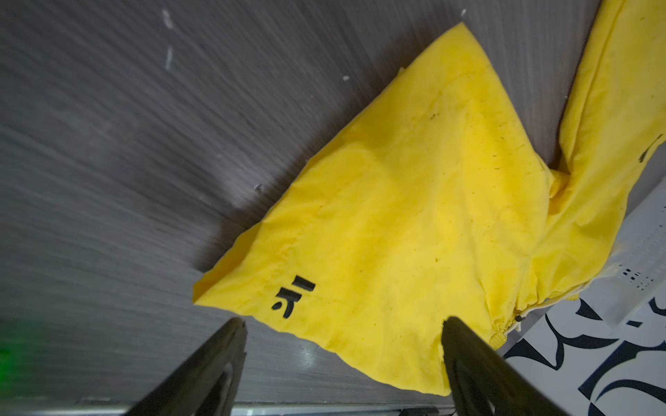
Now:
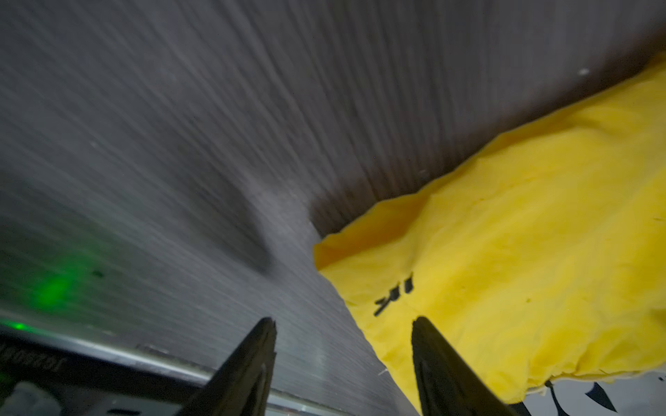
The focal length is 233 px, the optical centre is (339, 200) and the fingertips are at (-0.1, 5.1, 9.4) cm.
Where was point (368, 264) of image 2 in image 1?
[230, 287]
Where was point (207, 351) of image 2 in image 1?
[146, 386]
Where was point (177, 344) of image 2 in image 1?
[115, 388]
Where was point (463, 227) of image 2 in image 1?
[323, 229]
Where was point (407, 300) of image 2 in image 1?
[318, 295]
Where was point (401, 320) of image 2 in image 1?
[328, 312]
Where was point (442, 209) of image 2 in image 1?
[284, 225]
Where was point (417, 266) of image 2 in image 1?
[299, 269]
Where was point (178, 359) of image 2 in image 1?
[123, 402]
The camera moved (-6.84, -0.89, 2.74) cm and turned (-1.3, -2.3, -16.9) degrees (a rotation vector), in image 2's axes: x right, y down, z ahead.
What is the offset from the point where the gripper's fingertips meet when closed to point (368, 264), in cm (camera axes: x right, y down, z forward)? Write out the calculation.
In image 1: (230, 287)
Lens distortion: small
Without the rotation = (230, 287) rotated by (1.3, 2.3, 16.9) degrees = (223, 246)
Parallax in x = 223 - 368 = -145 px
Pixels from centre = 223 - 339 = -116 px
Depth = (focal length * move right - pixels from centre * move ahead) / parallax = (233 * (-6.84) - (-116) * 2.74) / (-145) = (-1593.72 - (-317.84)) / (-145) = -1275.88 / (-145) = 8.8 cm
Right of the camera = (x - centre x) * depth / focal length = (368 - 339) * 8.8 / 233 = 1.1 cm
Down from the camera = (y - centre y) * depth / focal length = (264 - 200) * 8.8 / 233 = 2.4 cm
Offset = (right, down, depth) - fingertips = (1.1, 2.4, 8.8) - (-0.1, 5.1, 9.4) = (1.2, -2.7, -0.6) cm
Between the fingers? no
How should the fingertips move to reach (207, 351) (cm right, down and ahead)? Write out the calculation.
In image 1: (146, 386)
Lens distortion: small
Without the rotation = (146, 386) rotated by (1.3, 2.3, 16.9) degrees = (122, 312)
Parallax in x = 122 - 207 = -85 px
Pixels from centre = 122 - 339 = -217 px
Depth = (focal length * move right - pixels from centre * move ahead) / parallax = (233 * (-6.84) - (-217) * 2.74) / (-85) = (-1593.72 - (-594.58)) / (-85) = -999.14 / (-85) = 11.8 cm
Right of the camera ~ -6.7 cm
Down from the camera ~ 7.2 cm
Offset = (right, down, depth) - fingertips = (-6.7, 7.2, 11.8) - (-0.1, 5.1, 9.4) = (-6.6, 2.1, 2.4) cm
Between the fingers? no
